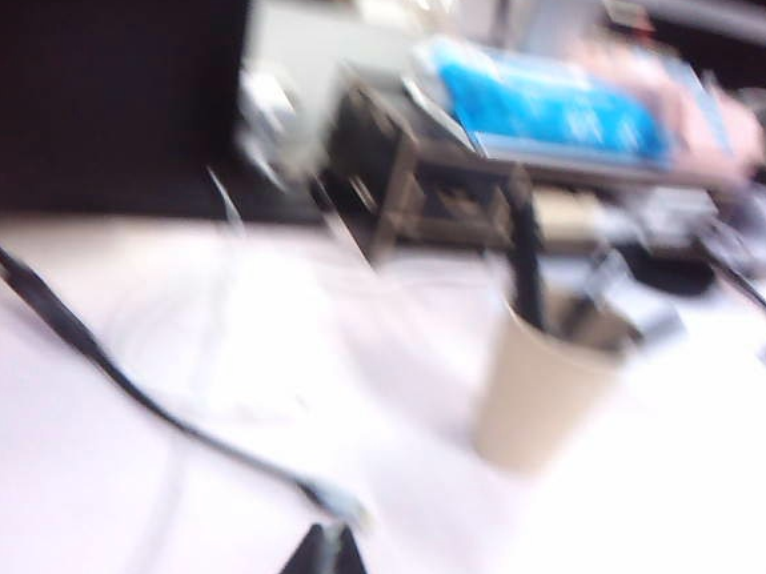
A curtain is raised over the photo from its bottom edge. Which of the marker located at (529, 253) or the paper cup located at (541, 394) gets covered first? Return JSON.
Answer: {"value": "the paper cup"}
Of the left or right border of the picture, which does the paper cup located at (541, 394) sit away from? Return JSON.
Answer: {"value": "left"}
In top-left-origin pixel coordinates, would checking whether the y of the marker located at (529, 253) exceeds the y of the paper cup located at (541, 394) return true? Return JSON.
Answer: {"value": "no"}
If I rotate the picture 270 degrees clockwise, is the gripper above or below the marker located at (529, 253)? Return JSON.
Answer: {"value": "below"}
